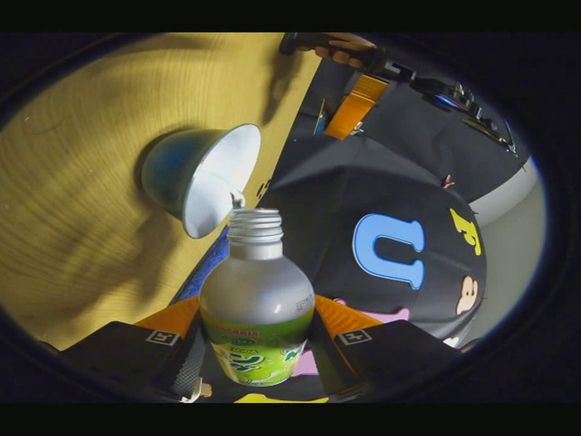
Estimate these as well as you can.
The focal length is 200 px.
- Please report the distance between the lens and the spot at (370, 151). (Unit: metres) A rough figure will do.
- 0.61 metres
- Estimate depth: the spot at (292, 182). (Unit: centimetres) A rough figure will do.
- 65 centimetres
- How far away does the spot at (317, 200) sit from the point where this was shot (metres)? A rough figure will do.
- 0.62 metres
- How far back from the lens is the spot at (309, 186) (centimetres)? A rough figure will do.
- 63 centimetres
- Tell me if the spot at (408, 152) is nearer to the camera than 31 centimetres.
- no
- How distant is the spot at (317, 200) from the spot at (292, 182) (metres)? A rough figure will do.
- 0.11 metres
